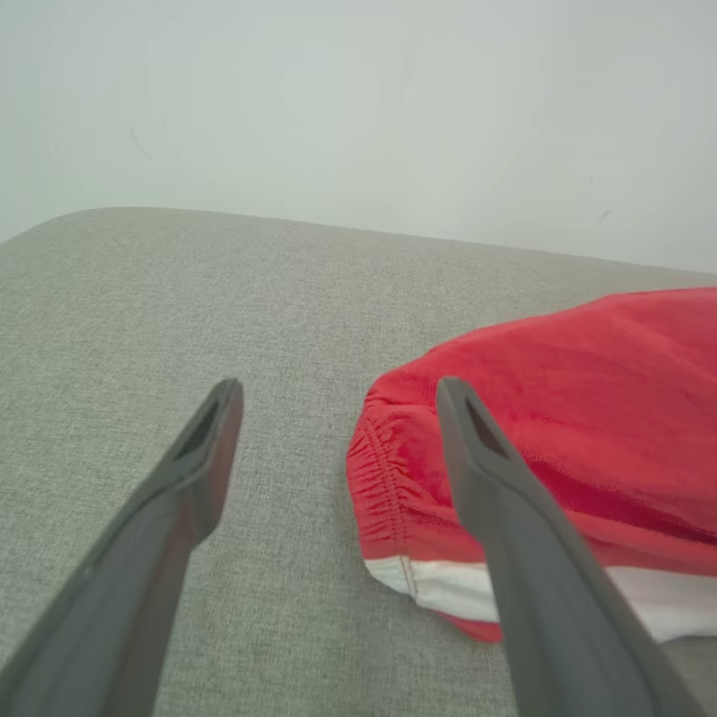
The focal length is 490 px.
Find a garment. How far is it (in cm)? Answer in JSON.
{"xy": [653, 419], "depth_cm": 16.6}
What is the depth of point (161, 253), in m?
0.368
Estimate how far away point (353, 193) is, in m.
0.599
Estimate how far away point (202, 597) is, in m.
0.172
